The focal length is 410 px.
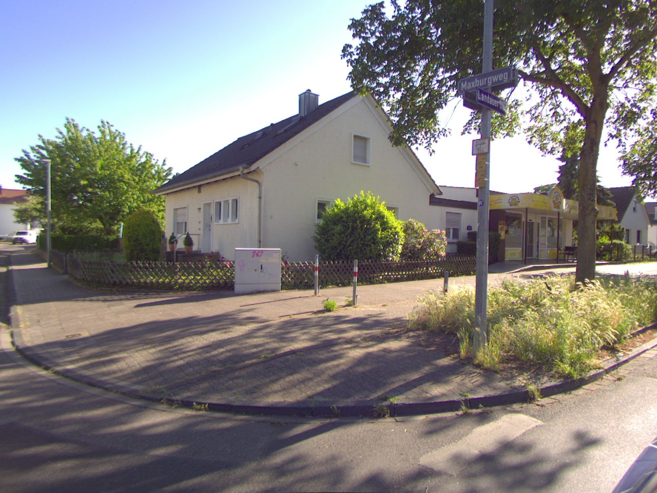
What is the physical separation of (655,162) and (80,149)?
103 feet

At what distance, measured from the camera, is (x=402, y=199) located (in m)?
17.3

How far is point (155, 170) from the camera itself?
26.0 metres

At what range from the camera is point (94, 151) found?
22.2m

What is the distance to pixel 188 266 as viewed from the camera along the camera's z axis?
12.5m

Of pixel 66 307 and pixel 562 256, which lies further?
pixel 562 256

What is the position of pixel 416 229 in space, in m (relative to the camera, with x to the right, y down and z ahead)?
(3.29, -0.62, 15.14)

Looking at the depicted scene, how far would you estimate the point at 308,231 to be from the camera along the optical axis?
14366 mm

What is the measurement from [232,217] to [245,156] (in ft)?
7.66

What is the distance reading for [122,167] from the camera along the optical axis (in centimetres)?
2421

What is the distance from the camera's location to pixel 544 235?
79.3 feet

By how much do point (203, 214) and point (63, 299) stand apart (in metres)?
8.39

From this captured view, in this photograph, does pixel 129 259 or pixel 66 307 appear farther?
pixel 129 259

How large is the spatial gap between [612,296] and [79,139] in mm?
25456

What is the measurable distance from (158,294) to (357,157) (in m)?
9.23

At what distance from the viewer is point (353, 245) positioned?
1251cm

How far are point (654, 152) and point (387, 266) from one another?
17.6 meters

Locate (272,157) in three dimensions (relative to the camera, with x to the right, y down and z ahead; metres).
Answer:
(-1.82, -2.80, 13.32)

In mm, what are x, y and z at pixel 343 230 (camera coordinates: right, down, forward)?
(475, -479, 12656)

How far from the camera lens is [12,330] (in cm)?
714

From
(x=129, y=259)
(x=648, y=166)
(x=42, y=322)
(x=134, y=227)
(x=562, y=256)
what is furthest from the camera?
(x=562, y=256)

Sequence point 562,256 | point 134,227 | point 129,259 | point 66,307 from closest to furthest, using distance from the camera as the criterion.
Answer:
point 66,307
point 129,259
point 134,227
point 562,256

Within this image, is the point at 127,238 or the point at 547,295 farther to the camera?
the point at 127,238
